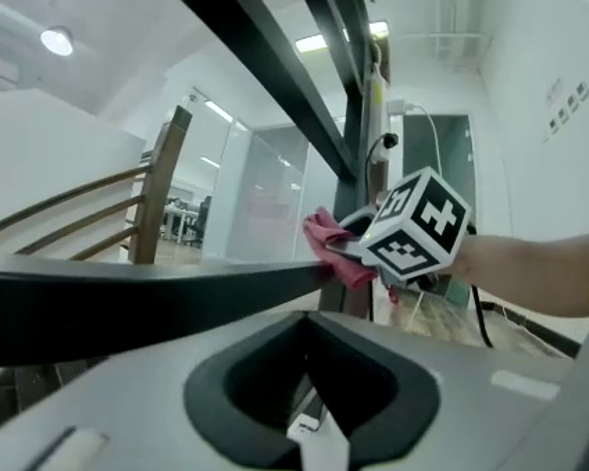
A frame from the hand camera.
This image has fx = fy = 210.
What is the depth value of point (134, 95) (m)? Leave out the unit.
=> 2.19
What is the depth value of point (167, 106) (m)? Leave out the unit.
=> 1.97
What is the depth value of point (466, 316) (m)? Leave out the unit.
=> 1.51
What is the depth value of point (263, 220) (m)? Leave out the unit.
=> 2.98
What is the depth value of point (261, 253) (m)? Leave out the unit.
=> 2.92
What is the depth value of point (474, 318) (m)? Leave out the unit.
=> 1.44
